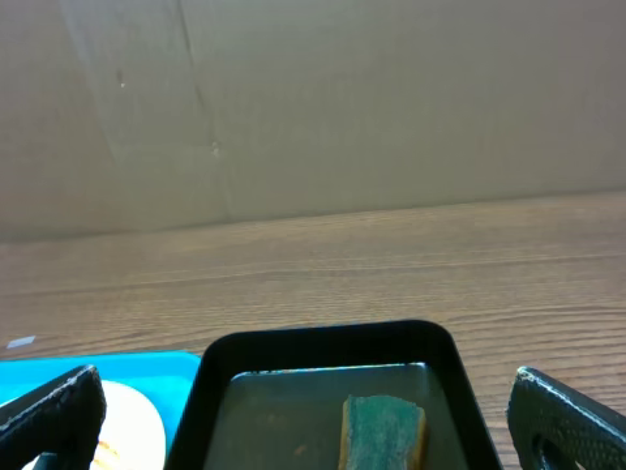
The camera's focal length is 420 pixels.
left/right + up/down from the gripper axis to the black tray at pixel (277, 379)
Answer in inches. 0.9 in to the left, then 7.0 in down
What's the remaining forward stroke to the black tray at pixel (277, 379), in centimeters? 19.1 cm
